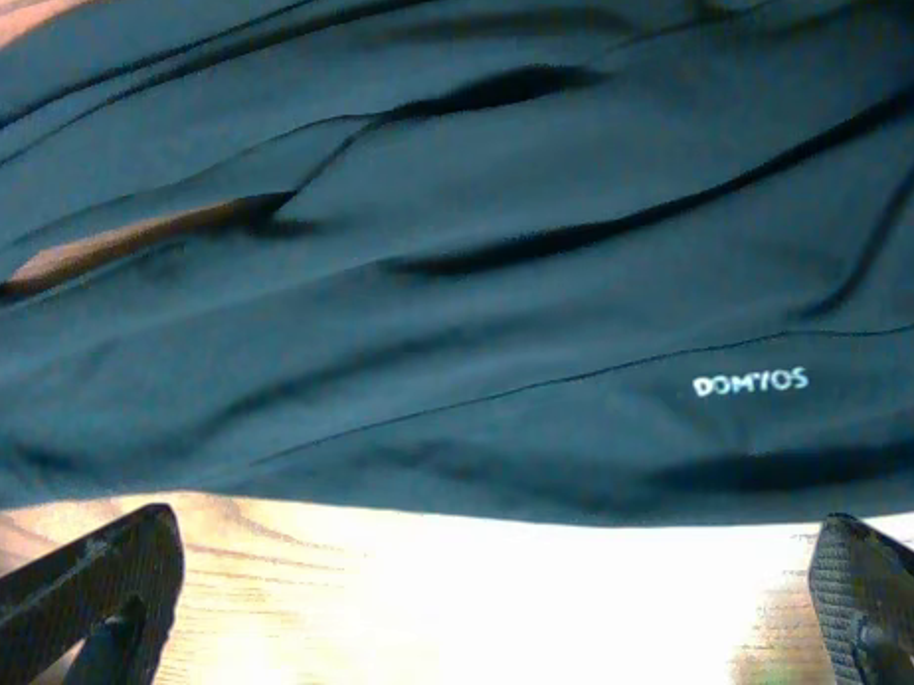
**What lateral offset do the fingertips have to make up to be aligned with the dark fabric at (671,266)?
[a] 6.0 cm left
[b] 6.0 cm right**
[b] 6.0 cm right

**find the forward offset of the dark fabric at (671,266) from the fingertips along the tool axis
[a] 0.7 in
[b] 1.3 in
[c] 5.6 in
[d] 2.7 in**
[c] 5.6 in

